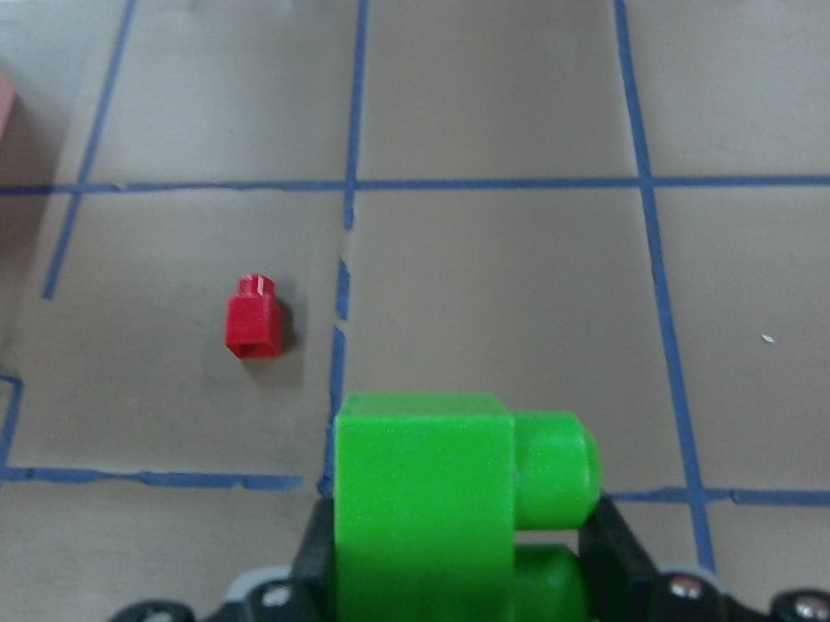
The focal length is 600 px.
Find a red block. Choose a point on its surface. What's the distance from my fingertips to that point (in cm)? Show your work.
Where the fingertips would meet: pixel (462, 528), depth: about 16.0 cm
Red block: pixel (254, 316), depth: about 42.3 cm
Ahead = object depth - fingertip depth = 42.3 - 16.0 = 26.3 cm
Right of the fingertips: about -12.6 cm
Down from the fingertips: about -5.4 cm
Total distance = sqrt(ahead^2 + right^2 + down^2) = sqrt(26.3^2 + (-12.6)^2 + (-5.4)^2) = 29.7 cm
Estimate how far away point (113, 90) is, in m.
0.56
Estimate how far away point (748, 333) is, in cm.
42.6
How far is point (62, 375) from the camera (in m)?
0.45
